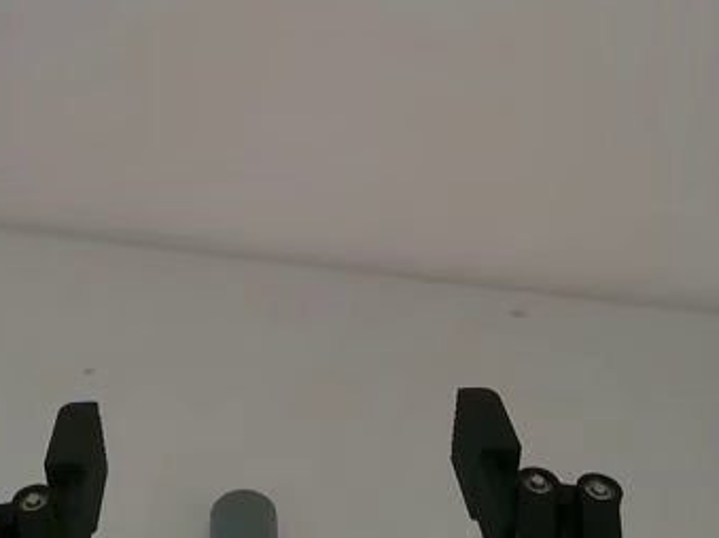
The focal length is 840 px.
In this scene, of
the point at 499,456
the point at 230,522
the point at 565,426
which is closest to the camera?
the point at 499,456

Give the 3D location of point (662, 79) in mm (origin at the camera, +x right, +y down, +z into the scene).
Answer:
(178, -113, 518)

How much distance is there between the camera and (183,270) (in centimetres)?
52.4

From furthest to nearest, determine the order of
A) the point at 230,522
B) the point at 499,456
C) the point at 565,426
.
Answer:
the point at 565,426 → the point at 230,522 → the point at 499,456

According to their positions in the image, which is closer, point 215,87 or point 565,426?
point 565,426

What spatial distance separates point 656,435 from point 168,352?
25.7 centimetres

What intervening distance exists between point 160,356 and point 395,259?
0.637 ft

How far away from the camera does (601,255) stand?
22.61 inches

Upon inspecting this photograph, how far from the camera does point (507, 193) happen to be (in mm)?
559

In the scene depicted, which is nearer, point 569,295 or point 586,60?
point 586,60

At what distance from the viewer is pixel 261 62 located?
520 mm

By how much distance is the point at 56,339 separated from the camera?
451mm

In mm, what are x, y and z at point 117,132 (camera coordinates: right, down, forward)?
(-164, -93, 550)

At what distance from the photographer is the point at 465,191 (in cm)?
56.0

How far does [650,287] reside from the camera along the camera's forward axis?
58.0 cm

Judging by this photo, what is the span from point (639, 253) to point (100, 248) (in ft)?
1.163

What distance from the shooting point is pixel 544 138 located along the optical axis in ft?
1.768

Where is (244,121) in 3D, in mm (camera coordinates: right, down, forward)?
(-75, -97, 541)

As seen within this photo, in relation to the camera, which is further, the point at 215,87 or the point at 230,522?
the point at 215,87

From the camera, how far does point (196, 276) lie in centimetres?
52.1

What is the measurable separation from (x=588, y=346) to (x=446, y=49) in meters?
0.194

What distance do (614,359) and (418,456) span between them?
150 mm

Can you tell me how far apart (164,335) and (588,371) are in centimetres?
23.8
